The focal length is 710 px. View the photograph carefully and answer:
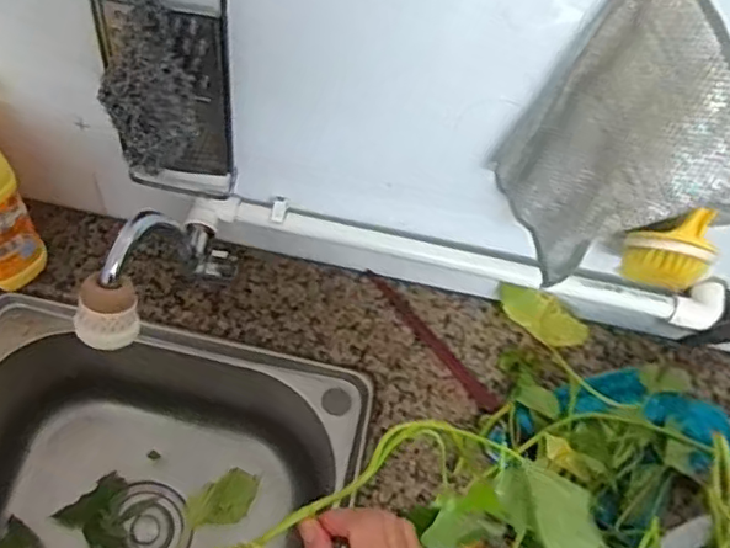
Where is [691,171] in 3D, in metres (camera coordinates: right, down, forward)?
(0.196, -0.061, 0.495)

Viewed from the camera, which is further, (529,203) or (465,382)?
(465,382)

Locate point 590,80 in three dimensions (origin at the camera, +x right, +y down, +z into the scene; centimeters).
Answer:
(14.5, -12.8, 52.8)

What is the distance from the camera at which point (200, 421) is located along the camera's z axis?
2.746 ft

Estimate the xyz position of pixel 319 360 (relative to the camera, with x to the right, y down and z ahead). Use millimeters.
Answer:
(-49, 89, 734)

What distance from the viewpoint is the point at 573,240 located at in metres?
0.569

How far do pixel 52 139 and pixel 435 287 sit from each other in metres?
0.428

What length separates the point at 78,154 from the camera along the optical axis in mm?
700

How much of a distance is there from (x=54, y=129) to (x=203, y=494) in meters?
0.415

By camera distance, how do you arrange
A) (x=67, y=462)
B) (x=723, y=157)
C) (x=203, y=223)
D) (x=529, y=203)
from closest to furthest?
1. (x=723, y=157)
2. (x=529, y=203)
3. (x=203, y=223)
4. (x=67, y=462)

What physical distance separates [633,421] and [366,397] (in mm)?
242

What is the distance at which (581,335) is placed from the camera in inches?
30.36

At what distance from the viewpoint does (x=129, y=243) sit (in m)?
0.512

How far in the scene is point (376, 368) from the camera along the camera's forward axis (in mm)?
740

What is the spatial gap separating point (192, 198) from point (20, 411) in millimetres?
324

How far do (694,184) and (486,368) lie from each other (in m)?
0.308

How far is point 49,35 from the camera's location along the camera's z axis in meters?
0.613

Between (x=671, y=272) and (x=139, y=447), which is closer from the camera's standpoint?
(x=671, y=272)

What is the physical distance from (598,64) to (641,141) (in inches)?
2.30

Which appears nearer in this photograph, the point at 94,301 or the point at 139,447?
the point at 94,301

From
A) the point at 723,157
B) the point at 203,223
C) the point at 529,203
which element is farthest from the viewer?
the point at 203,223

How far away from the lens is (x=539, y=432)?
0.688 meters

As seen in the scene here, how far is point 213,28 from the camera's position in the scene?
0.538 meters
